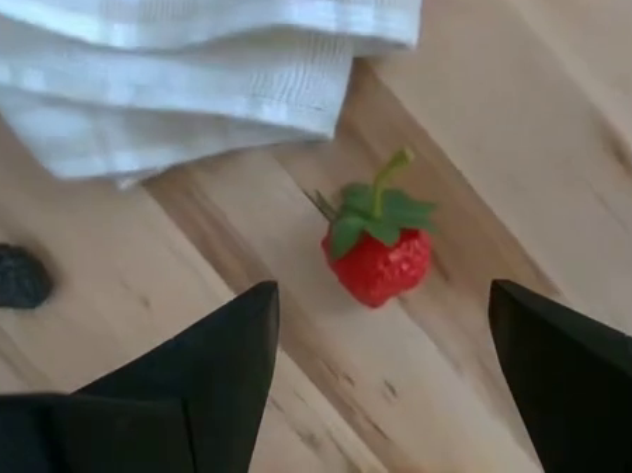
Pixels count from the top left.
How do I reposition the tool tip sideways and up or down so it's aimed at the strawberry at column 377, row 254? The offset is 0.2 cm left and 0.3 cm up.
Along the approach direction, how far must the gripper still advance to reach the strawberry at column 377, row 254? Estimated 1.8 cm.
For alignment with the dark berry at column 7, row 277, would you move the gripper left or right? Looks like left.
